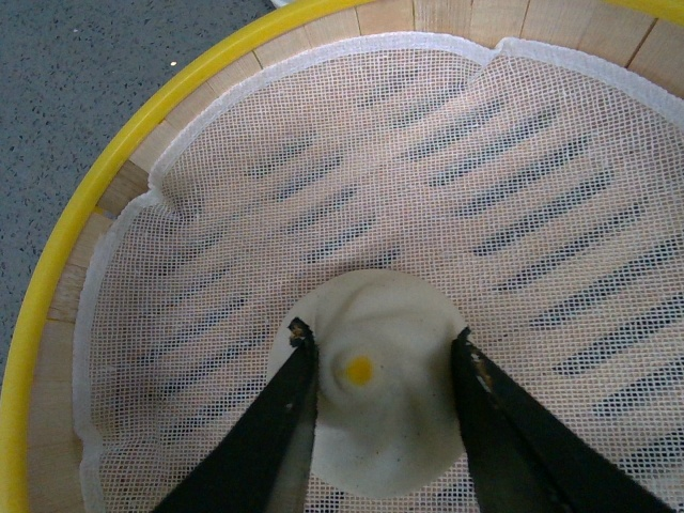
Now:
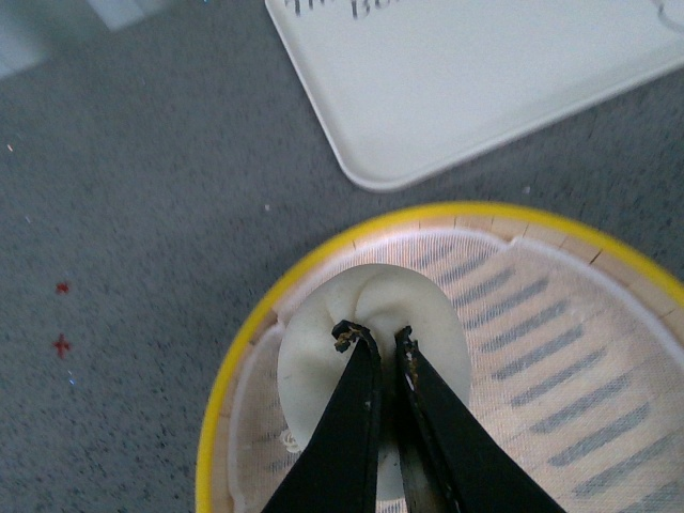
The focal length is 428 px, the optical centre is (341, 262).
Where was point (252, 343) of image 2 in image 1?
[105, 213]
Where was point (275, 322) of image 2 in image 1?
[144, 187]
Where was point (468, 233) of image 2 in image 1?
[432, 40]
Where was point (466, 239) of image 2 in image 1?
[429, 54]
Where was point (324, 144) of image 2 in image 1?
out of view
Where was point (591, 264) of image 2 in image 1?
[628, 67]
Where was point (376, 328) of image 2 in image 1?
moved
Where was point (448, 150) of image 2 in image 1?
out of view
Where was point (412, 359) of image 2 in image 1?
on the gripper
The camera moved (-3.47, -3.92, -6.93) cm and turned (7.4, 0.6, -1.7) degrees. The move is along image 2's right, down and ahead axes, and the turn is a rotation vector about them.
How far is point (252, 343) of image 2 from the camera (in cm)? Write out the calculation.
In image 1: (105, 213)
Lens distortion: small
Without the rotation = (105, 213) rotated by (-7.4, -0.6, 1.7) degrees = (102, 261)
Shift in x = 102 − 252 = -150 px
Pixels from centre = 102 − 341 = -239 px
Depth = (focal length × move right − pixels from centre × move ahead) ÷ shift = (428 × (-3.47) − (-239) × (-6.93)) ÷ (-150) = (-1485.16 − 1656.27) ÷ (-150) = -3141.43 ÷ (-150) = 20.9 cm
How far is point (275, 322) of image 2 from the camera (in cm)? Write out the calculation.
In image 1: (144, 187)
Lens distortion: small
Without the rotation = (144, 187) rotated by (-7.4, -0.6, 1.7) degrees = (143, 237)
Shift in x = 143 − 275 = -132 px
Pixels from centre = 143 − 341 = -198 px
Depth = (focal length × move right − pixels from centre × move ahead) ÷ shift = (428 × (-3.47) − (-198) × (-6.93)) ÷ (-132) = (-1485.16 − 1372.14) ÷ (-132) = -2857.3 ÷ (-132) = 21.6 cm
